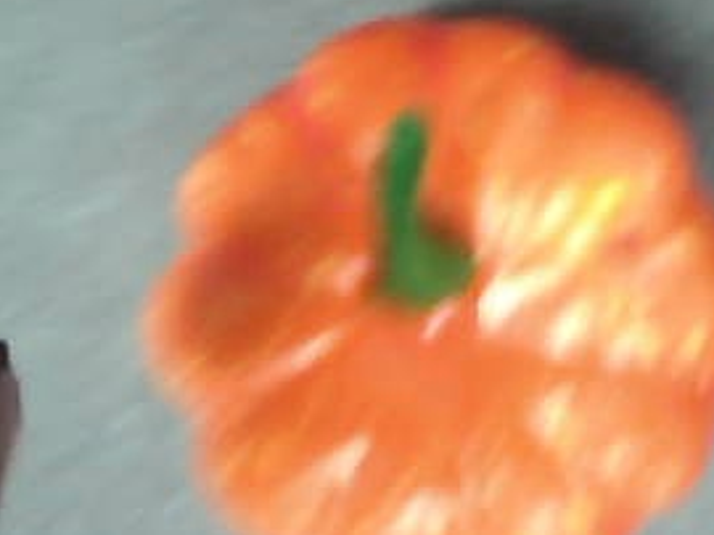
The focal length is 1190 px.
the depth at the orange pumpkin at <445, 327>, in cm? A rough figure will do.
15 cm.
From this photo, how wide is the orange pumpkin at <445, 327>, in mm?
Roughly 78 mm.
